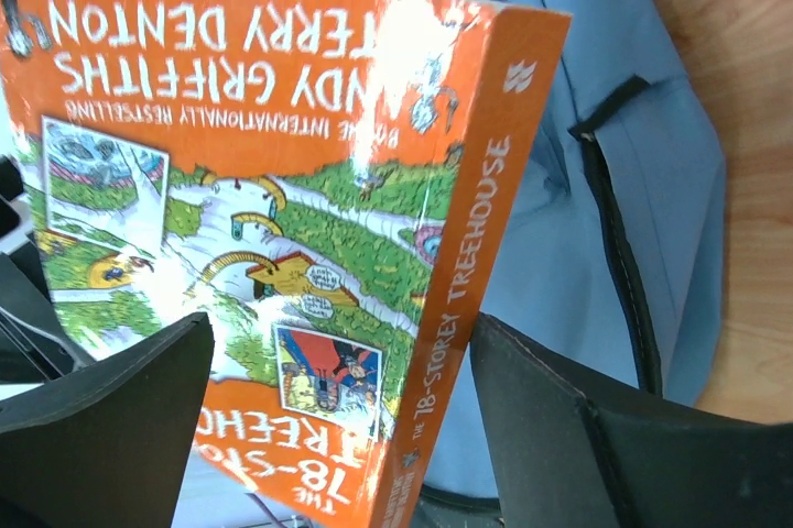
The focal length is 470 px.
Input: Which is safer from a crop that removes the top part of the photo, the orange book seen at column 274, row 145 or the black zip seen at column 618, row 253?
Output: the black zip
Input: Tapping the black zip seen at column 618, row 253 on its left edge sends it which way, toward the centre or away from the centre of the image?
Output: away from the centre
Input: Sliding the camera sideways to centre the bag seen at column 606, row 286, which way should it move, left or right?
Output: right
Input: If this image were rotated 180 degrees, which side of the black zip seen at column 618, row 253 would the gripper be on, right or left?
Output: right
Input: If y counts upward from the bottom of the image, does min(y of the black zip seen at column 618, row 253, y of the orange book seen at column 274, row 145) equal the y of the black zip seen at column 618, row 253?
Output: yes
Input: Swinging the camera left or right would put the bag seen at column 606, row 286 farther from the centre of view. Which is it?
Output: left
